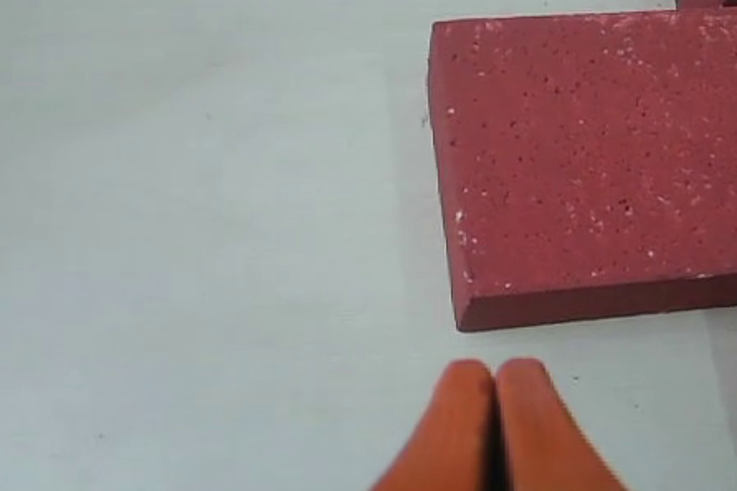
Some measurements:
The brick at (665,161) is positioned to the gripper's right.
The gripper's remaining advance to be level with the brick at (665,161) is 21 centimetres.
